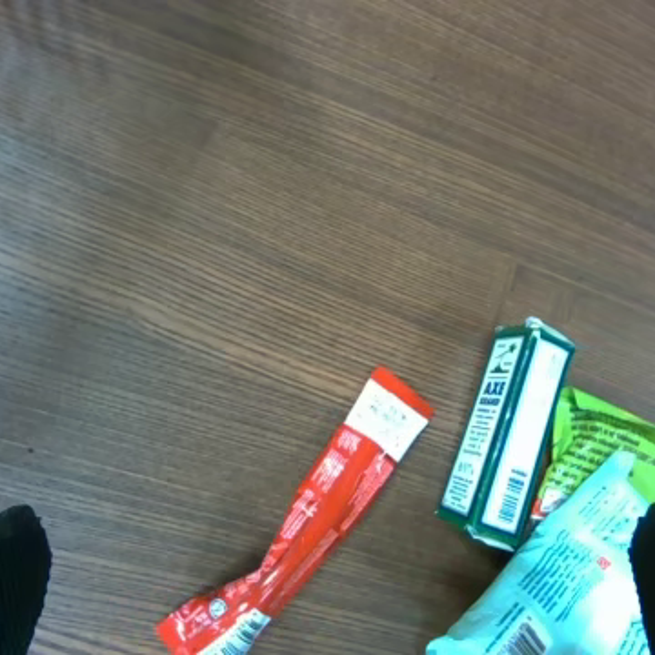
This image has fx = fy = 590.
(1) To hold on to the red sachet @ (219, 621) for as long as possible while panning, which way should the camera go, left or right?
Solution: left
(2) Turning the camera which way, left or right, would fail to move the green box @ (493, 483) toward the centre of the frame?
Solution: left
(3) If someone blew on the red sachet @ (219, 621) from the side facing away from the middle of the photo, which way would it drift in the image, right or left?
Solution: right
